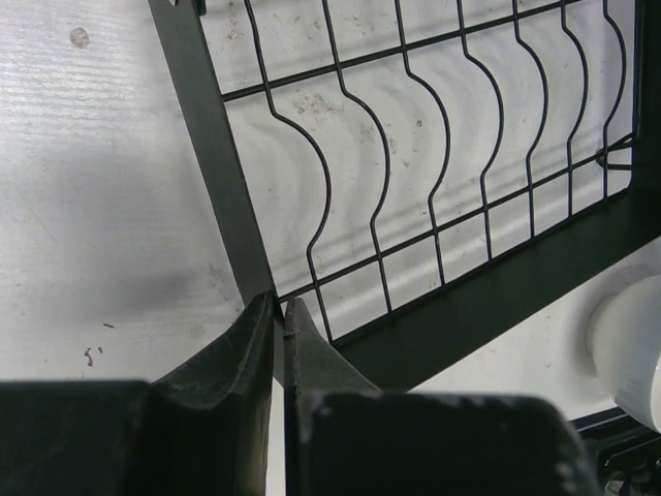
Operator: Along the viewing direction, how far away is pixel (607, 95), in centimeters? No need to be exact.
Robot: Somewhere near 32 centimeters.
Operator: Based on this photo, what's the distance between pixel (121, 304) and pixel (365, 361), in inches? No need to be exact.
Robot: ~5 inches
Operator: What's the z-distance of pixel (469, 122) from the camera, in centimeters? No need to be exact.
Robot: It's roughly 26 centimeters from the lens.
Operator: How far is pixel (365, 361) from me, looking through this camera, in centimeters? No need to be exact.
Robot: Depth: 23 centimeters.
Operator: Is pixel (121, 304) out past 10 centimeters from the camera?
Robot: yes
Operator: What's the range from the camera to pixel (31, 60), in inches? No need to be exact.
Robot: It's 6 inches away.
